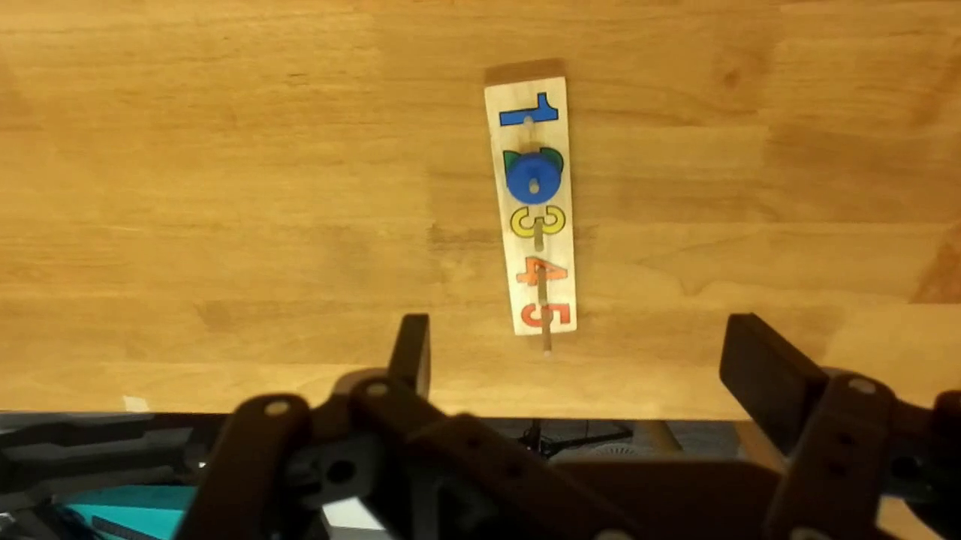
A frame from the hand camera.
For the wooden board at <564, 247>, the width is 54 millimetres.
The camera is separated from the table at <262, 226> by 440 millimetres.
